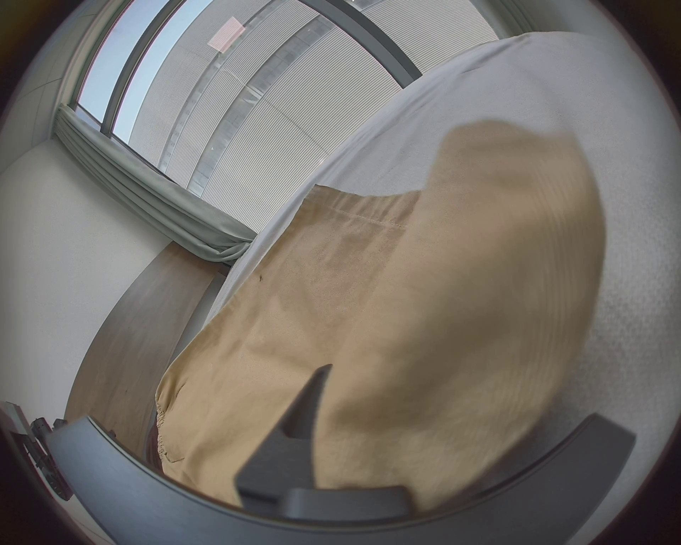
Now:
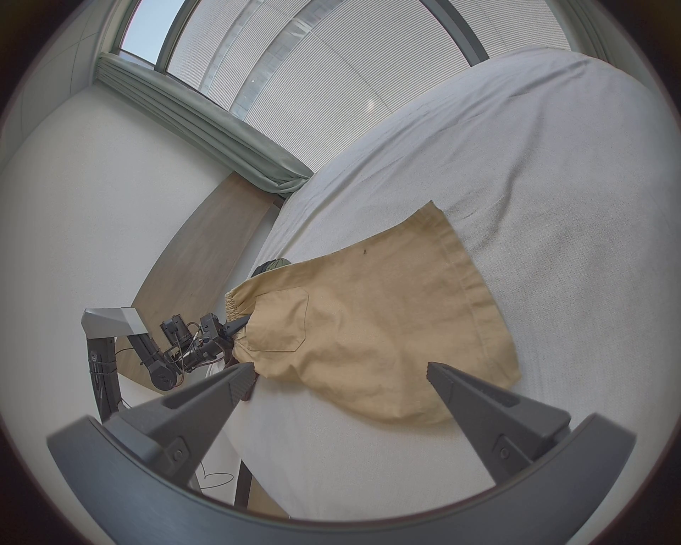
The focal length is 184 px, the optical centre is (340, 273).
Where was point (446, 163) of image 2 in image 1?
[392, 164]
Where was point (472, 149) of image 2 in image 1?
[436, 127]
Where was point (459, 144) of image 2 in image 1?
[408, 134]
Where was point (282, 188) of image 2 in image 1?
[225, 256]
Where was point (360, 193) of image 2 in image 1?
hidden
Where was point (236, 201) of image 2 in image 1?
[174, 274]
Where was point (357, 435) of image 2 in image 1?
out of view
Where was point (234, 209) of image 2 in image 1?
[172, 284]
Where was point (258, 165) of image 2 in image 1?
[196, 232]
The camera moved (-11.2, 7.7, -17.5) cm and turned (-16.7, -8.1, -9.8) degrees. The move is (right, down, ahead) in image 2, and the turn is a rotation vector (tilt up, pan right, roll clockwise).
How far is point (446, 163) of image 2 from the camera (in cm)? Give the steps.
In image 1: (392, 164)
Lens distortion: too large to triangulate
Depth ≈ 28.8 cm
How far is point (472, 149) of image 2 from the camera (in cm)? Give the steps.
In image 1: (436, 127)
Lens distortion: too large to triangulate
Depth ≈ 25.0 cm
